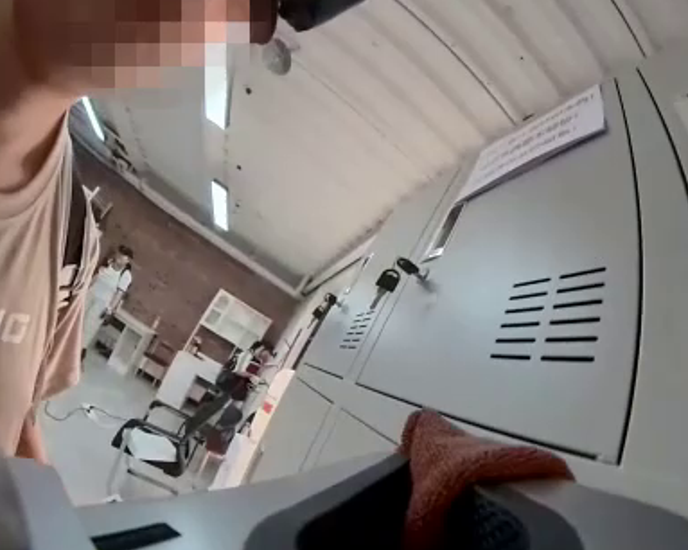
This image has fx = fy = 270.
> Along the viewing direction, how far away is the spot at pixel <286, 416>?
44.5 cm.
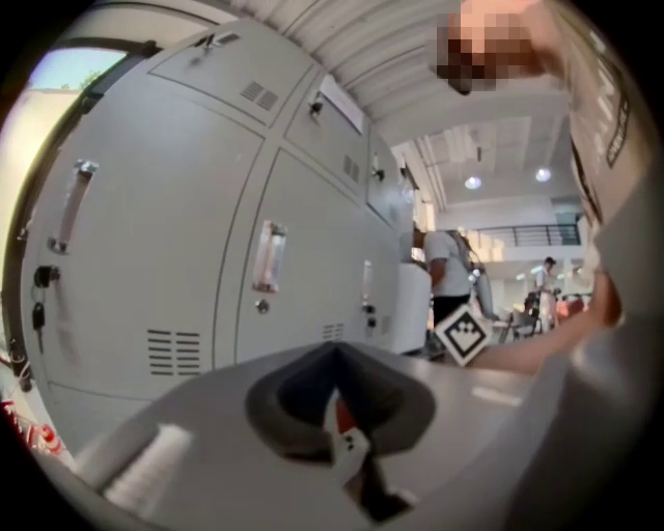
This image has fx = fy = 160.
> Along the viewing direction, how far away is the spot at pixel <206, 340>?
16.2 cm.
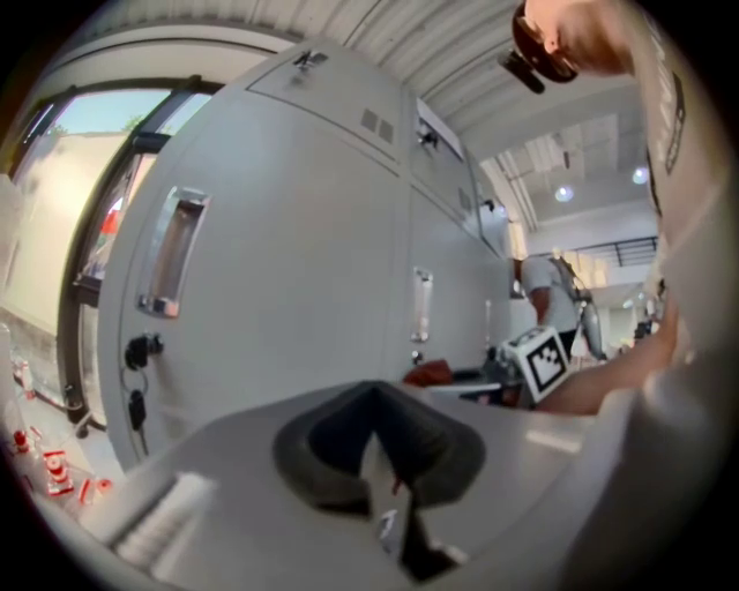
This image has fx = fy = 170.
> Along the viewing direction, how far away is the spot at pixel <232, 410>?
11.0 cm.
